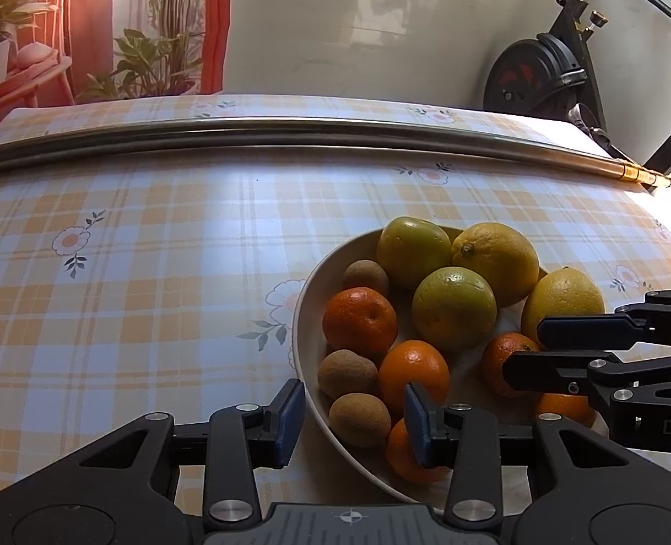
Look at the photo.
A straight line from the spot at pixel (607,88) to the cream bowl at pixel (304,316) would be 146.0cm long.
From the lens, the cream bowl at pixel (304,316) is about 20.9cm away.
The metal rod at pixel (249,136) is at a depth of 35.5cm.
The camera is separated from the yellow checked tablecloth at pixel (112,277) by 23.9cm.
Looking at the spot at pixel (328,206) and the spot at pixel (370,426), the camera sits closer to the spot at pixel (370,426).
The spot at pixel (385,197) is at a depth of 34.1cm.
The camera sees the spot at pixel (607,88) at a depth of 109.2cm.
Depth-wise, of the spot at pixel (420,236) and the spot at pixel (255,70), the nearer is the spot at pixel (420,236).
